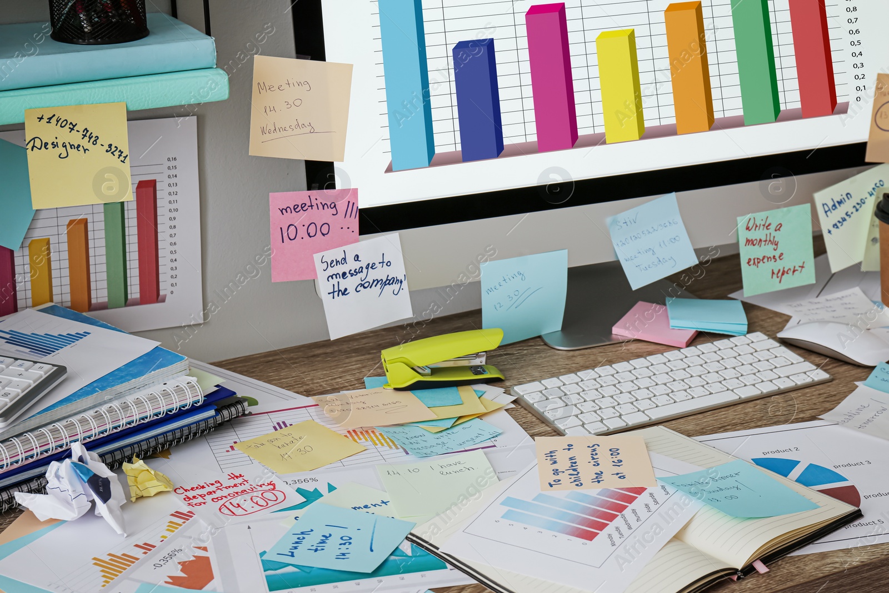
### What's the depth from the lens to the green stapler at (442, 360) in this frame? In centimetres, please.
95.4 cm.

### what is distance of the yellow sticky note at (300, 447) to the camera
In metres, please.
0.866 m.

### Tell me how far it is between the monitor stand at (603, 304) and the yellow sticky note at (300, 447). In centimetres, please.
38.6 cm.

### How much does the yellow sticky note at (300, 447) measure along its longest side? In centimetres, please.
10.2 cm.

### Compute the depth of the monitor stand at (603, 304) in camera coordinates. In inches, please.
43.6 in.

